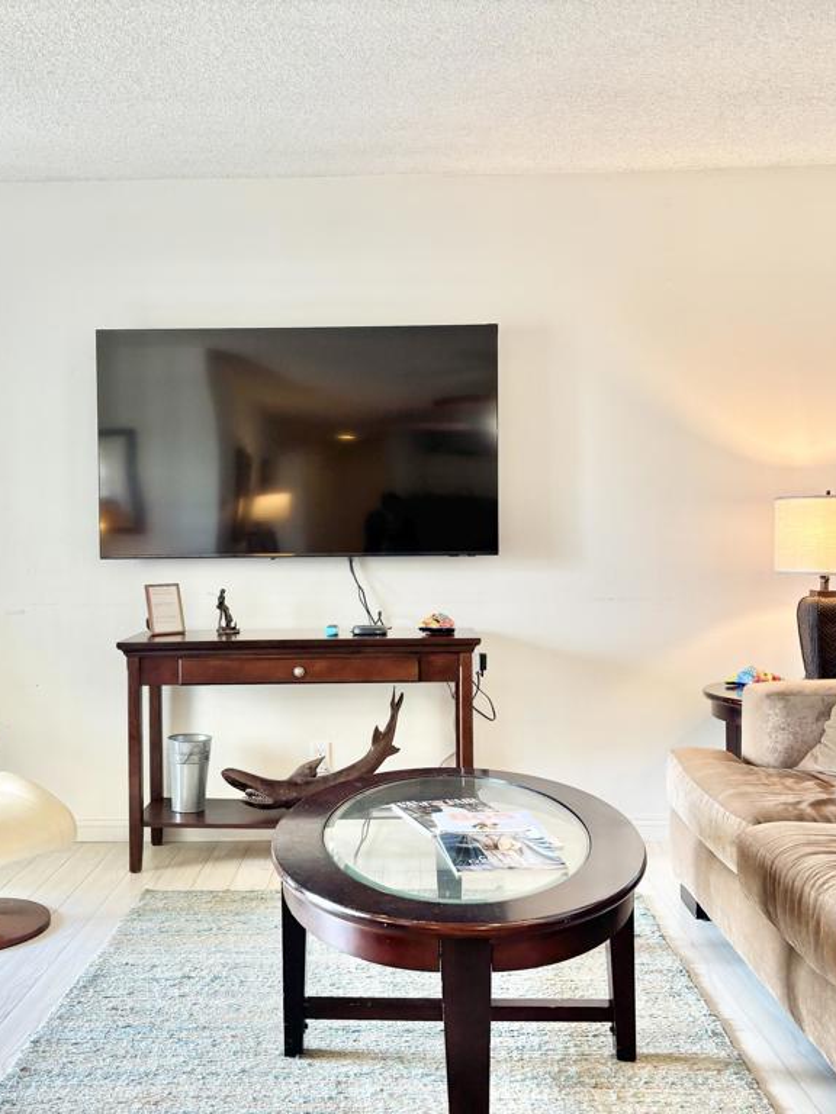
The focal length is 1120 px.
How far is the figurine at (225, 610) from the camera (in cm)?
392.5
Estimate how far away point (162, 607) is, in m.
3.891
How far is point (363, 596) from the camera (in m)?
3.906
